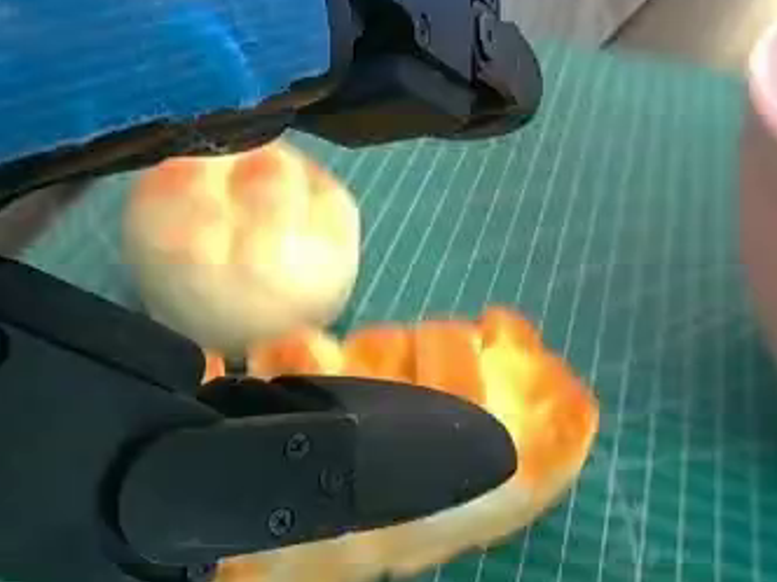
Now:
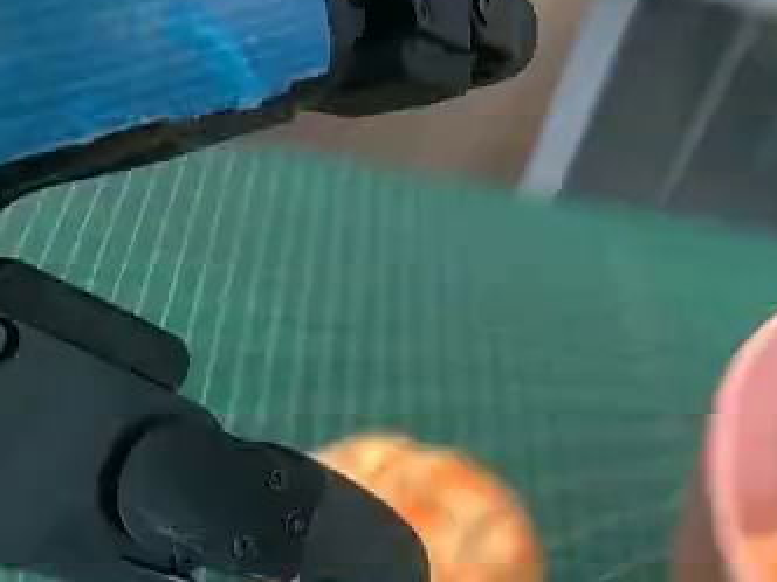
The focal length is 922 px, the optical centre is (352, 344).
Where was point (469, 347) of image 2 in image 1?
[634, 151]
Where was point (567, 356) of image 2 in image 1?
[722, 166]
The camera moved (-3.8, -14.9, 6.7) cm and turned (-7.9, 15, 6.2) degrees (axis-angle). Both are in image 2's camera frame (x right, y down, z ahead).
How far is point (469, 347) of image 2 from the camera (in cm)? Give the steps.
Match in image 1: (634, 151)
Lens distortion: small
With the camera's turn undone = (634, 151) rotated by (7.9, -15, -6.2) degrees = (361, 7)
Disparity in y = 7 - 347 = -340 px
Pixels from centre = 7 - 344 = -337 px
Depth = (focal length × move down - pixels from centre × move ahead) / disparity = (922 × (-14.9) - (-337) × 6.7) / (-340) = (-13737.8 - (-2257.9)) / (-340) = -11479.9 / (-340) = 33.8 cm
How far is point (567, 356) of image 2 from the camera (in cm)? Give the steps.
Match in image 1: (722, 166)
Lens distortion: small
With the camera's turn undone = (722, 166) rotated by (7.9, -15, -6.2) degrees = (445, 20)
Disparity in y = 20 - 356 = -336 px
Pixels from centre = 20 - 344 = -324 px
Depth = (focal length × move down - pixels from centre × move ahead) / disparity = (922 × (-14.9) - (-324) × 6.7) / (-336) = (-13737.8 - (-2170.8)) / (-336) = -11567 / (-336) = 34.4 cm
